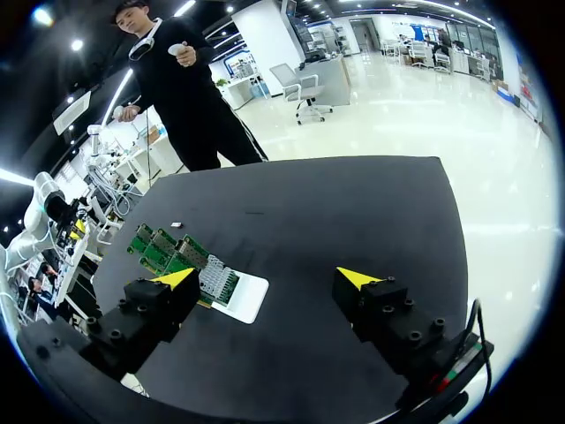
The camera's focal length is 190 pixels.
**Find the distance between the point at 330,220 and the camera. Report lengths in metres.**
Approximately 0.315 m.

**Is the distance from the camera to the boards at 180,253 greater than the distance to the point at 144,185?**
No

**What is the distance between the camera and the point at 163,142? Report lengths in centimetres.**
The point at 163,142 sits about 279.0 cm away.

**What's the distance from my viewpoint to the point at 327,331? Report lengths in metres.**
Close to 0.197 m.

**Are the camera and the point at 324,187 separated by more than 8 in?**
Yes

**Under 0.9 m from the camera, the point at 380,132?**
No

